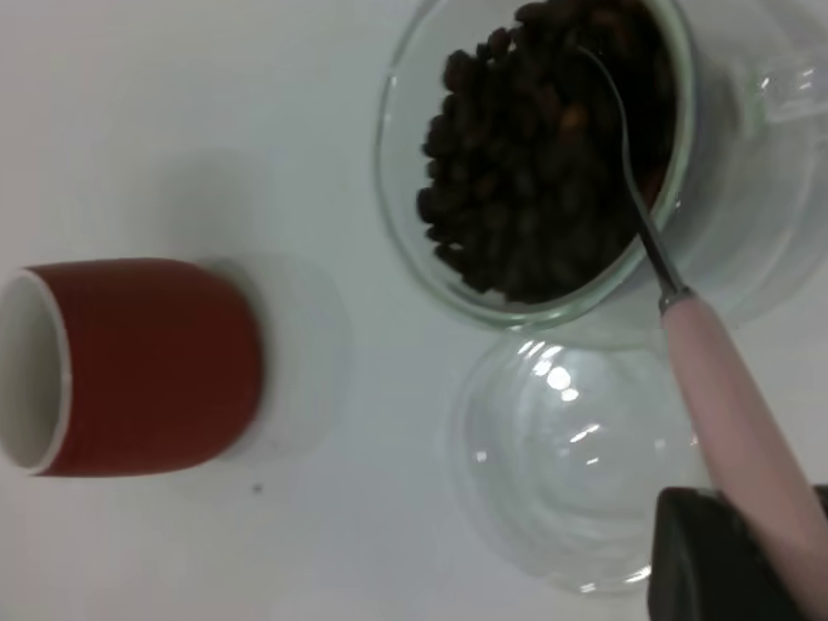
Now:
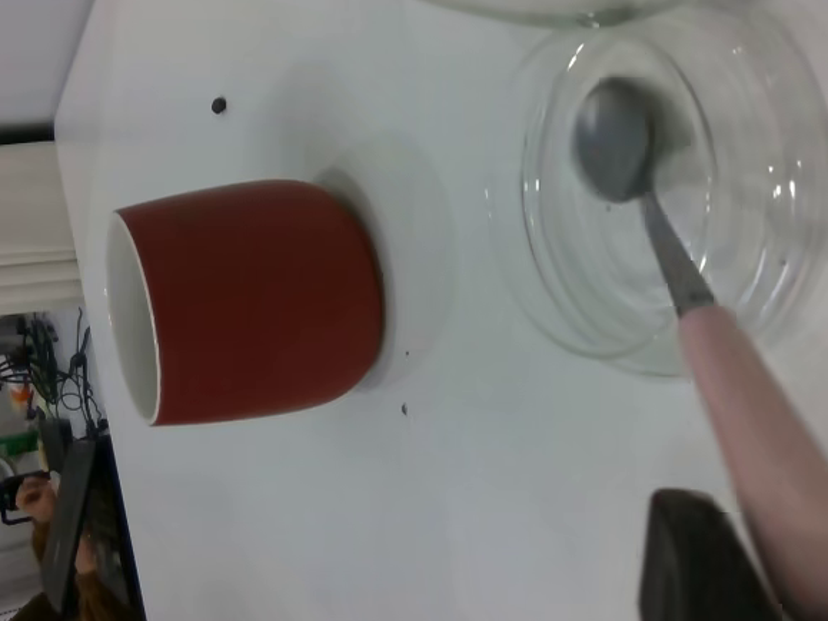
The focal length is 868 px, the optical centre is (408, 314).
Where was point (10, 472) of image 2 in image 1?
out of view
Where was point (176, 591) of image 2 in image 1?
out of view
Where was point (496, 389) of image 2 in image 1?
[363, 499]
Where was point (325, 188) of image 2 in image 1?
[216, 271]
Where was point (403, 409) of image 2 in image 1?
[256, 487]
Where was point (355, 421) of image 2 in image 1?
[196, 480]
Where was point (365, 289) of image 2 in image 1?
[250, 382]
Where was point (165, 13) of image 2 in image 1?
[40, 20]
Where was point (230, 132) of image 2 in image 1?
[104, 171]
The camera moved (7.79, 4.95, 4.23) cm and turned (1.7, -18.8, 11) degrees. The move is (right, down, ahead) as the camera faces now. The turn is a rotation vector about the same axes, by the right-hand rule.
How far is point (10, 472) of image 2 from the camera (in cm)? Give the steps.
Same point in image 1: out of view, so can't triangulate
Estimated depth ≈ 231.0 cm
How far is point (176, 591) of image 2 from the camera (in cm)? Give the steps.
Same point in image 1: out of view, so can't triangulate
Estimated depth ≈ 75.4 cm
